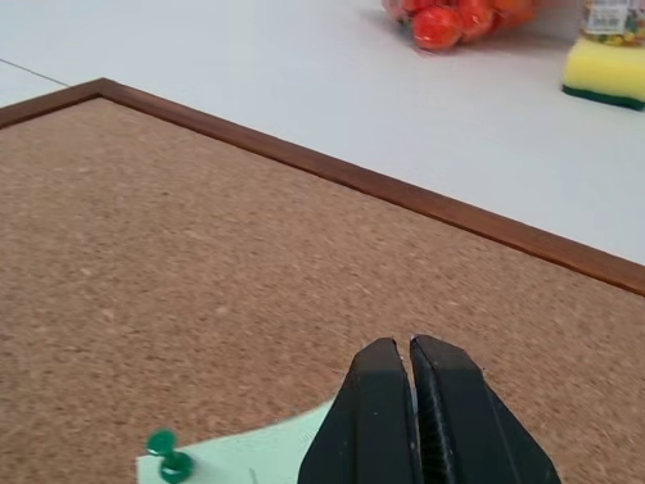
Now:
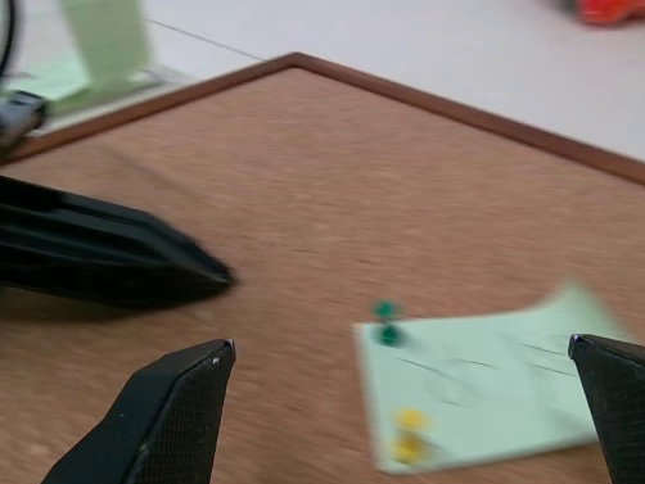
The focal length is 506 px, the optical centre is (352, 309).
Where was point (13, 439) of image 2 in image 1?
out of view
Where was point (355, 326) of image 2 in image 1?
[134, 458]
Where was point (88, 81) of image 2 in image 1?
out of view
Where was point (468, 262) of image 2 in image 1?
[282, 347]
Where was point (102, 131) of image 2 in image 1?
out of view
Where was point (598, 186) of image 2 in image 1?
[426, 237]
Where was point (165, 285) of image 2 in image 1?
out of view
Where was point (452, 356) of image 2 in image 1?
out of view
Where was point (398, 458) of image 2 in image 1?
out of view
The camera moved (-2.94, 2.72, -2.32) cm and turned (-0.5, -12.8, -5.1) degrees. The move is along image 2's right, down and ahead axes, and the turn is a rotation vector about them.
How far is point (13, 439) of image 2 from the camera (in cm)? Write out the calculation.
Same point in image 1: out of view, so can't triangulate
Depth by eye ≈ 13.3 cm
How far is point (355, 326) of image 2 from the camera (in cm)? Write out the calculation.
Same point in image 1: (134, 458)
Lens distortion: small
Without the rotation = (134, 458) rotated by (0.5, 12.8, 5.1) degrees = (247, 429)
Shift in x = 247 − 355 = -108 px
Pixels from centre = 247 − 352 = -105 px
Depth = (focal length × move right − pixels from centre × move ahead) / shift = (506 × (-2.94) − (-105) × (-2.32)) / (-108) = (-1487.64 − 243.6) / (-108) = -1731.24 / (-108) = 16.0 cm
